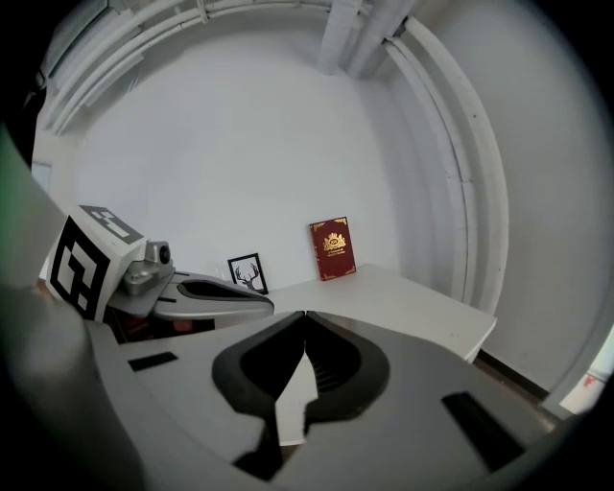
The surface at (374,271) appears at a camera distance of 0.63 meters.
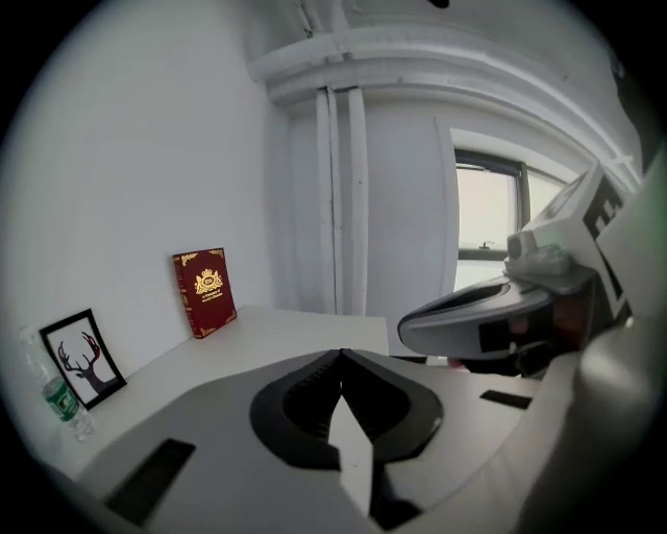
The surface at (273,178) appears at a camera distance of 0.81 meters.
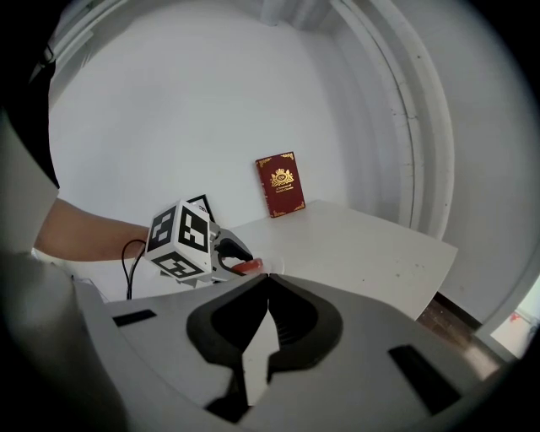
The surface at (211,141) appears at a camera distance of 0.50 meters.
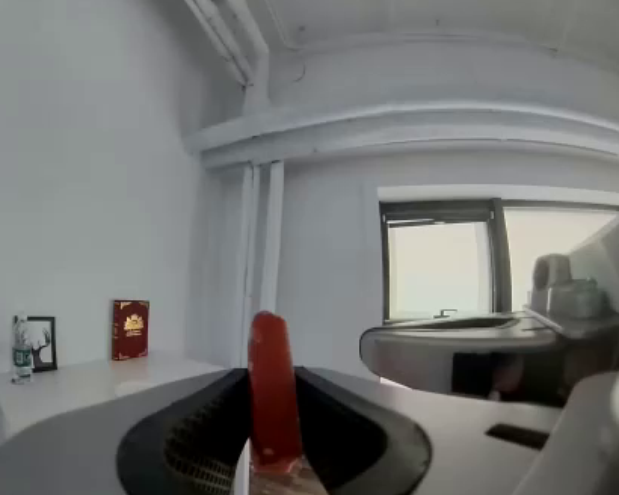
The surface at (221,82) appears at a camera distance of 1.64 meters.
